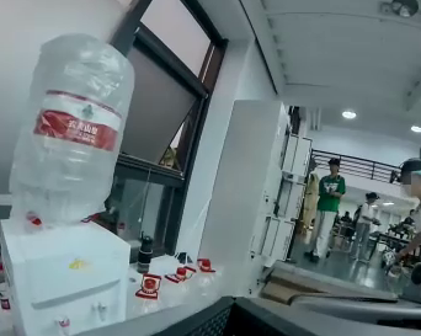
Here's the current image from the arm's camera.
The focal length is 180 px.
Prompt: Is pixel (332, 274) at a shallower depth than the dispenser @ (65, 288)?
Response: No

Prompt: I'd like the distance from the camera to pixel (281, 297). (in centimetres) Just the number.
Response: 156.8

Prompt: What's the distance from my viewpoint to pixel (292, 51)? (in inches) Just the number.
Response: 79.1

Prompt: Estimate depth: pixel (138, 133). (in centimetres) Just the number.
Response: 133.1

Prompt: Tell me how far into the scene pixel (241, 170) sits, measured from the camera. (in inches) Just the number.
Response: 55.7

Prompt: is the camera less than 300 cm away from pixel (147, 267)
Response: Yes

